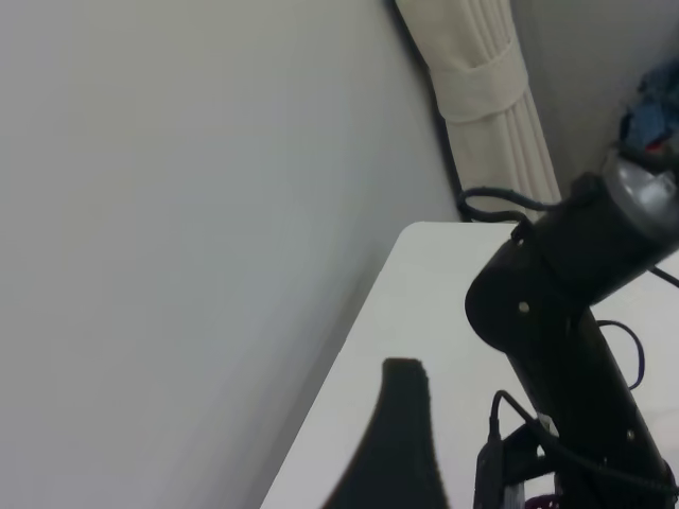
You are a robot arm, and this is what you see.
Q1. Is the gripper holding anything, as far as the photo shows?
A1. No object can be seen held in the gripper.

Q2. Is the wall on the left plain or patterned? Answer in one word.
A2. Plain

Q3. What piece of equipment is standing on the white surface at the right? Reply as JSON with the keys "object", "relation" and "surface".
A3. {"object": "black robot arm", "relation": "on", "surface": "white table"}

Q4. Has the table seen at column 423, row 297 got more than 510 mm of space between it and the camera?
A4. Yep

